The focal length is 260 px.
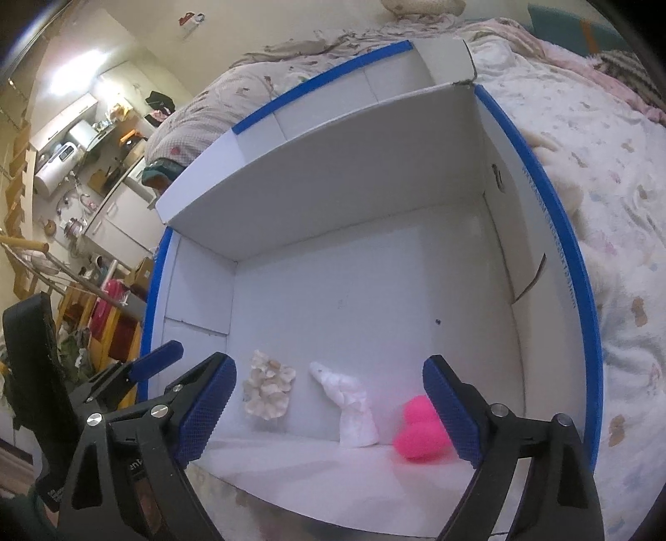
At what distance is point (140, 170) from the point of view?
6.494 feet

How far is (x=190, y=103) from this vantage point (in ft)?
2.001

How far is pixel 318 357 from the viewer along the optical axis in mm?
237

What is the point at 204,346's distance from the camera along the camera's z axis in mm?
279

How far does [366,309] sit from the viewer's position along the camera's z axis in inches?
9.03

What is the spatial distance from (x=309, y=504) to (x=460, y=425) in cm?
8.0

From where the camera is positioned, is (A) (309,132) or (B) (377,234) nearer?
(A) (309,132)

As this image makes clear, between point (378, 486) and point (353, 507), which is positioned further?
point (378, 486)

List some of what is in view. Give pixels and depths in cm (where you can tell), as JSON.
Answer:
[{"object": "bed", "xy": [603, 167]}, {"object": "pink rounded sponge", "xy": [420, 435], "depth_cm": 13.7}]

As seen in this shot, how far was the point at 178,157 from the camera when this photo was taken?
43.8 centimetres

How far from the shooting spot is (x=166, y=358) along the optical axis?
7.32 inches

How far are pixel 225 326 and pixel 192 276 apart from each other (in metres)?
0.079

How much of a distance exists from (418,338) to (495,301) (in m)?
0.071

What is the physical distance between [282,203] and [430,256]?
0.477 feet

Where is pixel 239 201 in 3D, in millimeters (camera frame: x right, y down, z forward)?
(-89, -85, 228)

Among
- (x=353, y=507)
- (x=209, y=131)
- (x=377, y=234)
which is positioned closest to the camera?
(x=353, y=507)

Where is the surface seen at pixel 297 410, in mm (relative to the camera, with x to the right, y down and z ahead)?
(-33, 117, 227)

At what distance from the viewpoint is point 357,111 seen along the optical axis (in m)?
0.142
